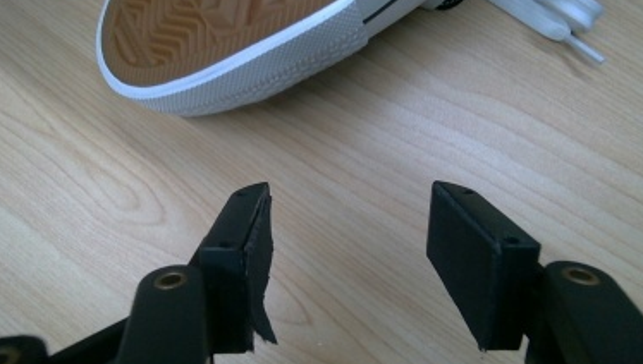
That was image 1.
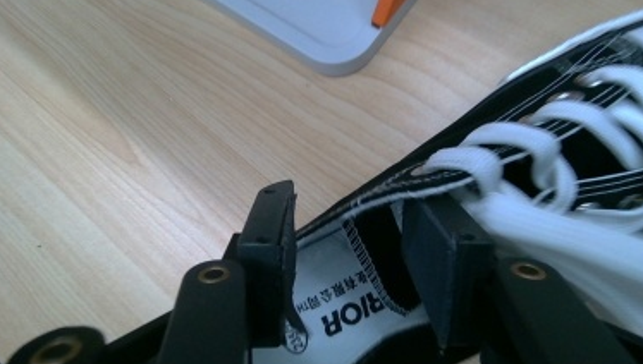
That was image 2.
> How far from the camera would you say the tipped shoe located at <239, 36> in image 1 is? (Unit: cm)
12.0 cm.
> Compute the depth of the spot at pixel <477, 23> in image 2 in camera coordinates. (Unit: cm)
19.1 cm from the camera.
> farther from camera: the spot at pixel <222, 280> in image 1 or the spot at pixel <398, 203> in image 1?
The spot at pixel <398, 203> in image 1 is more distant.
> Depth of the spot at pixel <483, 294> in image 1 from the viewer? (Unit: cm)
7.5 cm, roughly.
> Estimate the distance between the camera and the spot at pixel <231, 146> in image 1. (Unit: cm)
Around 16.8 cm.
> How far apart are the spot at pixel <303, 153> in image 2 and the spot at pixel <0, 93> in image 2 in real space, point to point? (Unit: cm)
About 19.2 cm, straight-line.
